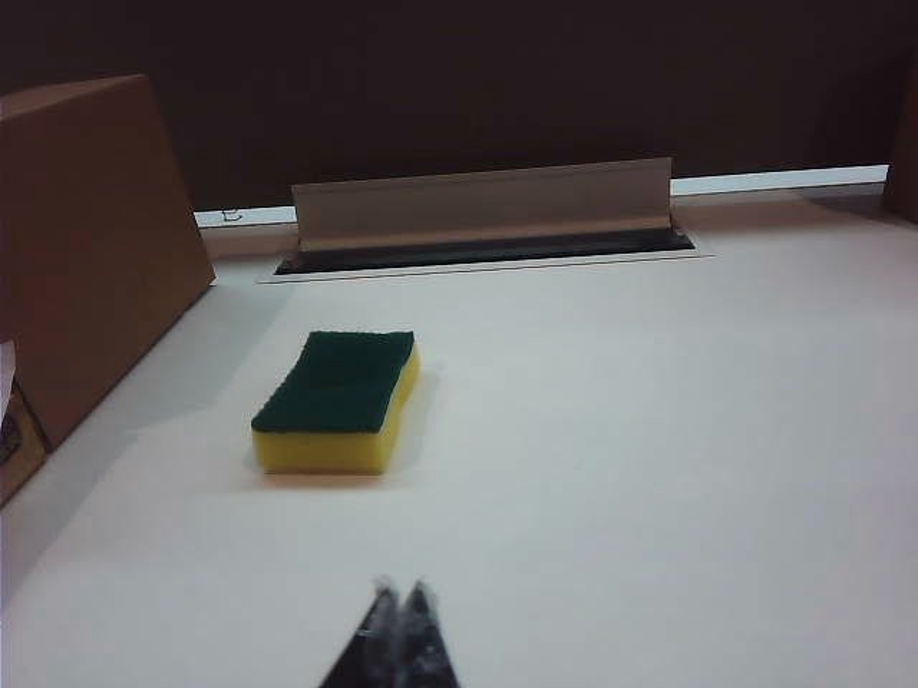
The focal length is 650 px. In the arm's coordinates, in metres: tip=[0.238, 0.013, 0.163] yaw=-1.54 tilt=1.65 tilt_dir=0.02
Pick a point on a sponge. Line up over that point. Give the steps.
Sponge: at (340, 402)
Where the gripper would land: below the image
Gap right in the image ≈ -0.073 m
Gap up in the image ≈ 0.233 m
Image right, in the arm's axes = (cos(yaw), sin(yaw)) = (cos(-1.54), sin(-1.54)) = (0.031, -1.000)
Image up, in the arm's axes = (-sin(yaw), cos(yaw)) = (1.000, 0.031)
Move = gap right × image right + gap up × image up = -0.073 × (0.031, -1.000) + 0.233 × (1.000, 0.031) = (0.231, 0.080) m
Target = tip + move = (0.238, 0.013) + (0.231, 0.080) = (0.469, 0.093) m
Length of the move = √(0.231² + 0.080²) = 0.244 m
Lined up before moving (within 0.02 m)? 0.244 ≥ 0.02, so no
